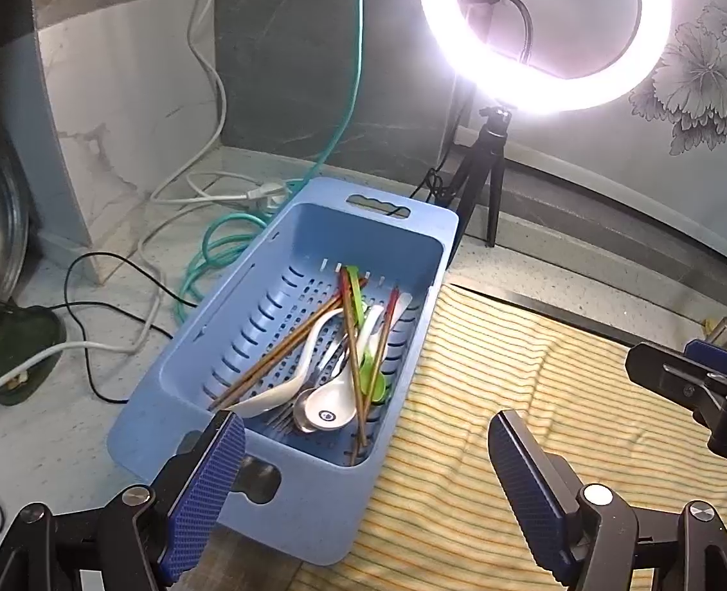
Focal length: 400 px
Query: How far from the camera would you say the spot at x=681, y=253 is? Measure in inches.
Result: about 18.6 in
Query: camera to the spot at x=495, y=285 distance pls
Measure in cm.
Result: about 49.2 cm
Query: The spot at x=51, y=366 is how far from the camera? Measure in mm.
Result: about 330 mm
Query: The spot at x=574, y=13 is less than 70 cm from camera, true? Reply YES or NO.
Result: YES
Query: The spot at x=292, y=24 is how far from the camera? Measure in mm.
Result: about 435 mm
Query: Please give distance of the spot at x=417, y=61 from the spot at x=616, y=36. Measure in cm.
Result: about 27.2 cm
